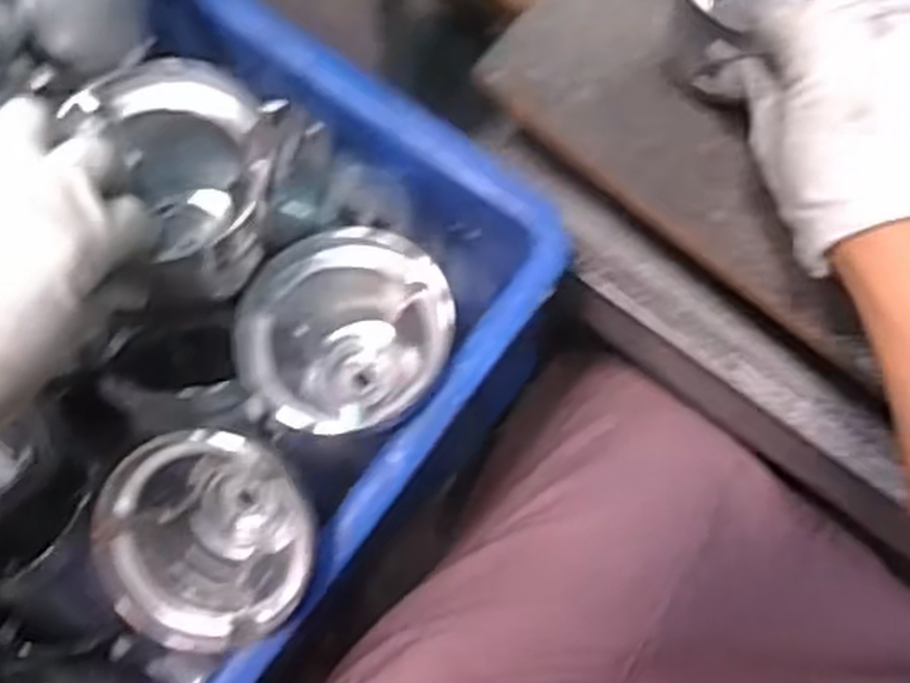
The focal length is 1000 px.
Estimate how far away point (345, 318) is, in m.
0.45
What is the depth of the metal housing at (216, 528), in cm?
46.6
